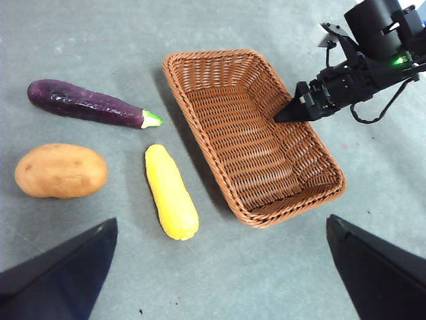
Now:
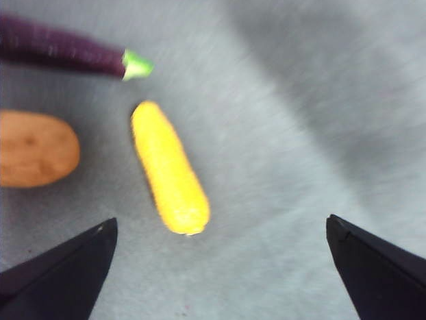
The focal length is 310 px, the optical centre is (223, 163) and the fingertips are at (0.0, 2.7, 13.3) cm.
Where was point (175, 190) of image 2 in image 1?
[174, 204]
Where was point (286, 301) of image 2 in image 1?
[259, 301]
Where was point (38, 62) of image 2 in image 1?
[82, 114]
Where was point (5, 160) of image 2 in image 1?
[59, 173]
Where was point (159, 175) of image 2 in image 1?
[162, 195]
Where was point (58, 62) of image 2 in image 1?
[96, 114]
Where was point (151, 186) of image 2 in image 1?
[155, 204]
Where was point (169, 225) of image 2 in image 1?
[168, 232]
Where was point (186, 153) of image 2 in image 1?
[183, 182]
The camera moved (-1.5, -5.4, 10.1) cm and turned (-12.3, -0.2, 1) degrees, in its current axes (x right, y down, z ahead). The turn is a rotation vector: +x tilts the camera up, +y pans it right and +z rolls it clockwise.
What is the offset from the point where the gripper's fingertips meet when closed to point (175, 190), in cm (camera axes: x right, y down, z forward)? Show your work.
In image 1: (174, 204)
Lens distortion: small
Without the rotation = (174, 204) rotated by (12.3, 0.2, -1) degrees = (176, 138)
Disparity in y = 138 - 190 = -52 px
Pixels from centre = 138 - 163 = -25 px
Depth = (focal length · move down - pixels from centre · move ahead) / disparity = (310 · (-5.4) - (-25) · 10.1) / (-52) = (-1674 - (-252.5)) / (-52) = -1421.5 / (-52) = 27.3 cm
Right of the camera = (x - centre x) · depth / focal length = (175 - 223) · 27.3 / 310 = -4.2 cm
Down from the camera = (y - centre y) · depth / focal length = (190 - 163) · 27.3 / 310 = 2.4 cm
Offset = (right, down, depth) - fingertips = (-4.2, 2.4, 27.3) - (0.0, 2.7, 13.3) = (-4.2, -0.3, 14.0) cm
Between the fingers? no
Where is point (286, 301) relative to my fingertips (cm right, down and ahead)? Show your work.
In image 1: (259, 301)
Lens distortion: small
Without the rotation = (259, 301) rotated by (12.3, 0.2, -1) degrees = (259, 227)
Disparity in y = 227 - 301 = -74 px
Pixels from centre = 227 - 163 = 64 px
Depth = (focal length · move down - pixels from centre · move ahead) / disparity = (310 · (-5.4) - 64 · 10.1) / (-74) = (-1674 - 646.4) / (-74) = -2320.4 / (-74) = 31.4 cm
Right of the camera = (x - centre x) · depth / focal length = (286 - 223) · 31.4 / 310 = 6.4 cm
Down from the camera = (y - centre y) · depth / focal length = (301 - 163) · 31.4 / 310 = 14.0 cm
Offset = (right, down, depth) - fingertips = (6.4, 14.0, 31.4) - (0.0, 2.7, 13.3) = (6.4, 11.3, 18.1) cm
Between the fingers? no
